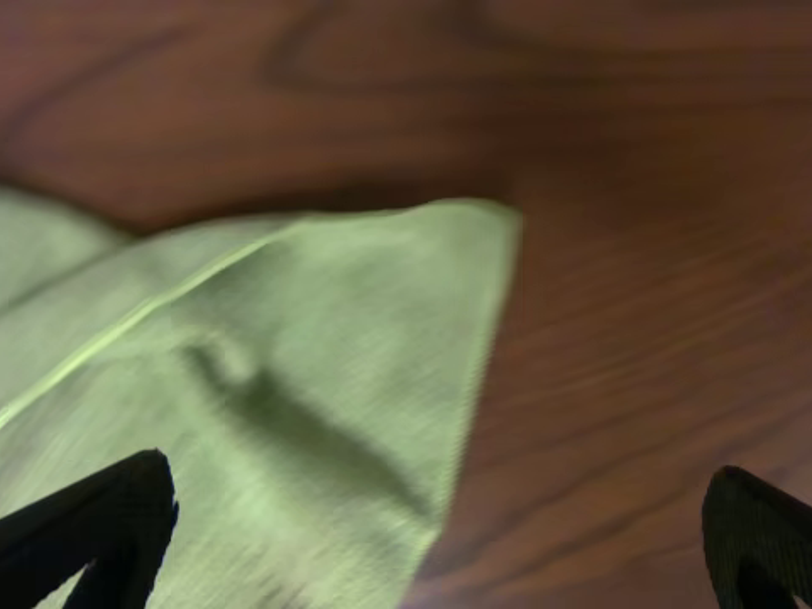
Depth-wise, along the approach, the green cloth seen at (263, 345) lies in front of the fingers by fifteen centimetres.
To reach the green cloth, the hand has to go left.
